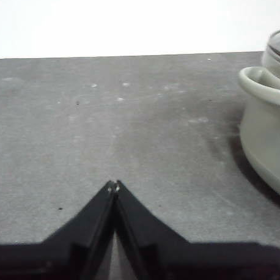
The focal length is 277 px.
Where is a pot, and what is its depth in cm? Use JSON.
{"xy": [274, 139], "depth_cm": 26.0}
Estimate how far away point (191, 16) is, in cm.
70.4
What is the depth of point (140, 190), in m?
0.307
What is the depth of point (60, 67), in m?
0.667
